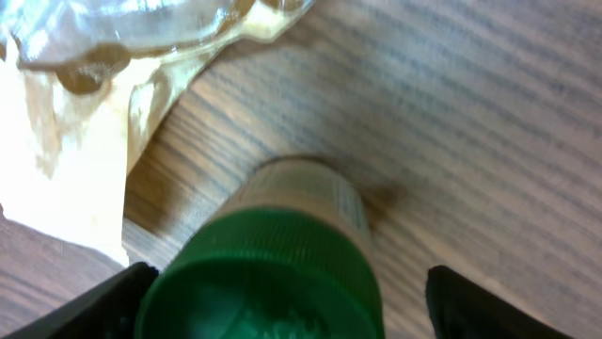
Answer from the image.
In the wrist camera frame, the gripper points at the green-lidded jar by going up.
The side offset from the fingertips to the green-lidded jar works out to 0.6 cm left.
